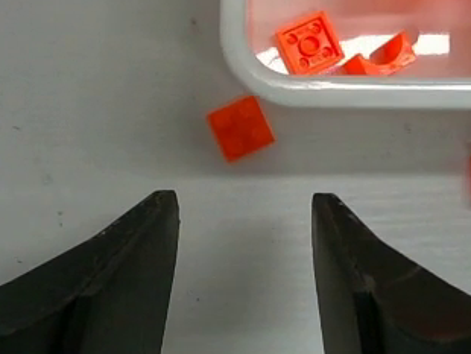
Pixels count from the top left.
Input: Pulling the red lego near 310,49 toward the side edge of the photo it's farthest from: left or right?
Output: left
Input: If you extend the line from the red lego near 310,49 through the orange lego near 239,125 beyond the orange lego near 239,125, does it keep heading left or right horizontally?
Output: left
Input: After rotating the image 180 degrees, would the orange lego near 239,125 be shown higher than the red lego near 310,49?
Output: yes
